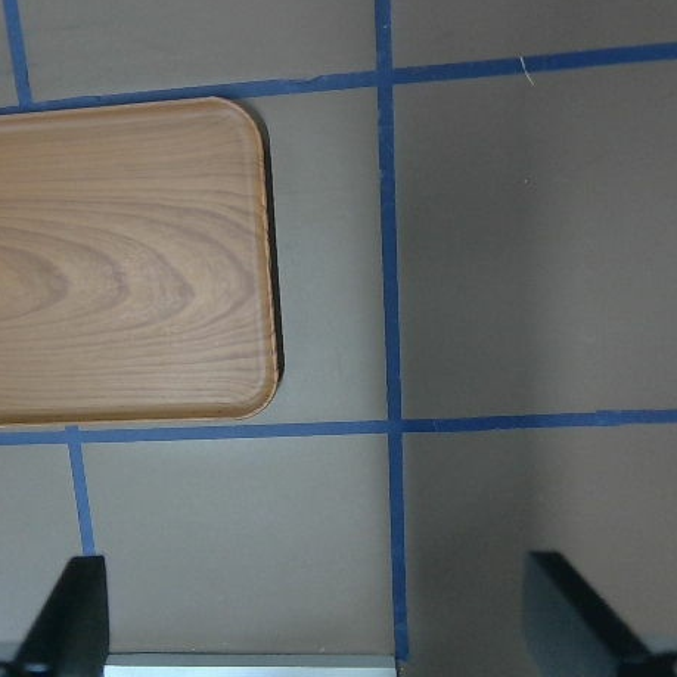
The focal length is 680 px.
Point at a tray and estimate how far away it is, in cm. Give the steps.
Location: (62, 267)
Edge pixels: (43, 114), (69, 422)
Span in pixels = √((69 - 43)² + (422 - 114)²) = 309 px
True span ≈ 22.2 cm
Distance from the camera = focal length × true span / span in pixels = 680 × 22.2 / 309 = 48.9 cm
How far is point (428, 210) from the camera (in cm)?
45.3
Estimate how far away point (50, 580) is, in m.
0.549
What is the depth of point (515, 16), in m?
0.420
